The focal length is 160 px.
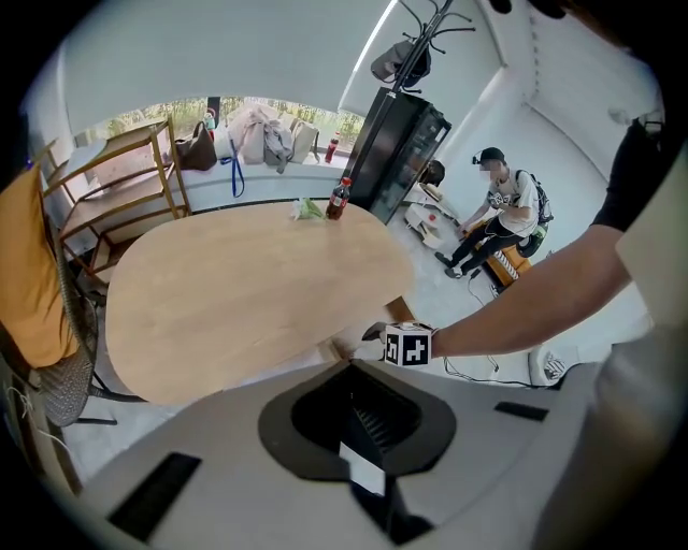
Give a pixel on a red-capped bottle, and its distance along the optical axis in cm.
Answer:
[340,198], 52.8 cm

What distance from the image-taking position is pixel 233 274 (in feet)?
1.152

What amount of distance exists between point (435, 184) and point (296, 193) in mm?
1863

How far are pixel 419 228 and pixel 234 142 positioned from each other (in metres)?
1.861

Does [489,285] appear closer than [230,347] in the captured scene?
No

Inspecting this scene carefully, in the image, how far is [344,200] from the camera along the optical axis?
537 mm

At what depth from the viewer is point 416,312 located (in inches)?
45.97

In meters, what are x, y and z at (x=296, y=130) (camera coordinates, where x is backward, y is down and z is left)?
(-0.816, -0.950, 0.323)

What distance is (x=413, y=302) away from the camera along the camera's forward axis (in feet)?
3.963

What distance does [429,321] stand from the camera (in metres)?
1.162

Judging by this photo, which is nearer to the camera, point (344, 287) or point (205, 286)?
point (205, 286)

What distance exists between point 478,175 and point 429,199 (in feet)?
5.439

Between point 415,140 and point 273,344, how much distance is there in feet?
4.011

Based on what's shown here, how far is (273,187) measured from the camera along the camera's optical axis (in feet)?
3.291

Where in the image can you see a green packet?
(307, 210)

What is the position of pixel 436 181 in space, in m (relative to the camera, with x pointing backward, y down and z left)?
(-1.816, -1.279, -1.213)

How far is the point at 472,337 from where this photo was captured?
237mm

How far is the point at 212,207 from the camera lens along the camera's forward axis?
84.3cm

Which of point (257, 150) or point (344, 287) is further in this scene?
point (257, 150)
